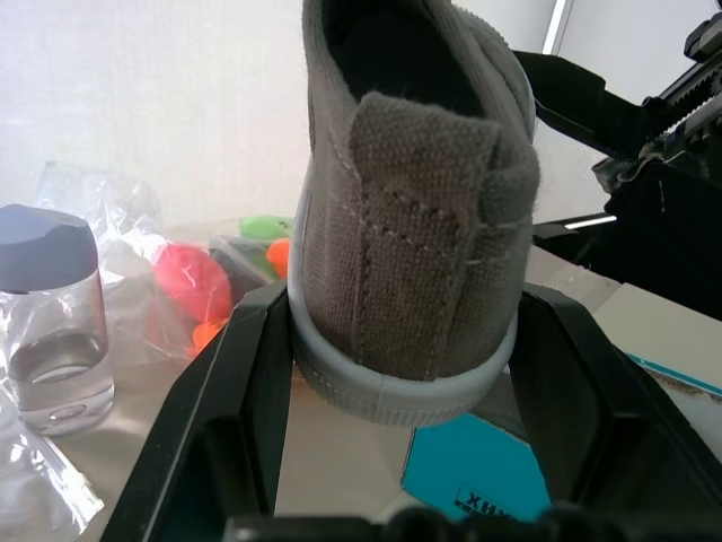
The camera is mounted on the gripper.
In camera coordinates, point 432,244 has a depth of 6.2 cm.
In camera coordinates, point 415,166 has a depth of 5.8 cm.
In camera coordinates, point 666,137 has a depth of 18.1 cm.
